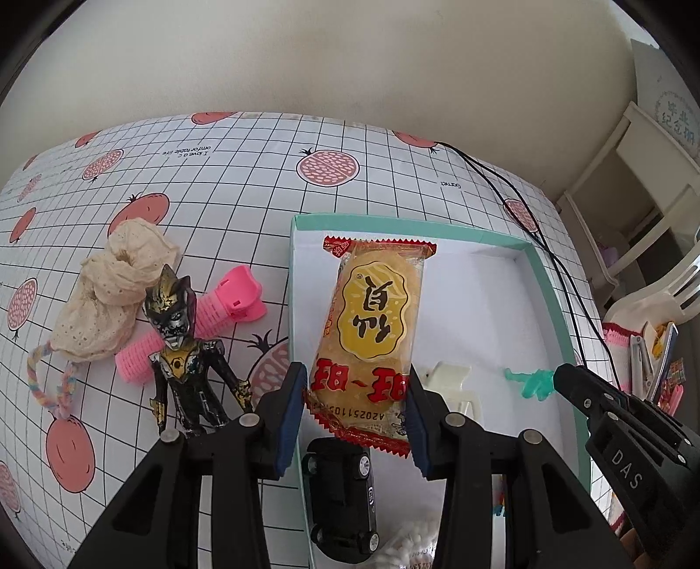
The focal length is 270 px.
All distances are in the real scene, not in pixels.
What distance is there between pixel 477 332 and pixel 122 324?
0.26 m

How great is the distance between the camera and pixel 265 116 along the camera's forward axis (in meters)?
0.29

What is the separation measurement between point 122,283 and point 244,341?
0.09 meters

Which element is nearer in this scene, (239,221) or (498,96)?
(239,221)

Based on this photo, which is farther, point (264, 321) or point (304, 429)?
point (264, 321)

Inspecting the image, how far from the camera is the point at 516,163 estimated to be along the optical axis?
38.5 centimetres

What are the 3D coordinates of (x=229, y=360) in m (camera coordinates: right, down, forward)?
(-0.076, 0.038, 0.156)

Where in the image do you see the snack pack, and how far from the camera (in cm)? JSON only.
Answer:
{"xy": [372, 333], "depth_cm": 10.8}

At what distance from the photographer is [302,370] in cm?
10.9

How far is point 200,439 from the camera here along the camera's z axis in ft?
0.23

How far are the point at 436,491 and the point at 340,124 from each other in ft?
1.32

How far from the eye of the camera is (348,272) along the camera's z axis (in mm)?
119

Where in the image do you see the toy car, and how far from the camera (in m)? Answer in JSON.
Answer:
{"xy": [341, 495], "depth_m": 0.108}

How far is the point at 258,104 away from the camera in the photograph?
0.33 metres

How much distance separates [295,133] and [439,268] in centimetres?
23.8

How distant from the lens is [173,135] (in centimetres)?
25.2

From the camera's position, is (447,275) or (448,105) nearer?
(447,275)

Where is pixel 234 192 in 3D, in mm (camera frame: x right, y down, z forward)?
(-106, -101, 219)

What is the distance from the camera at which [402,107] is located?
338mm
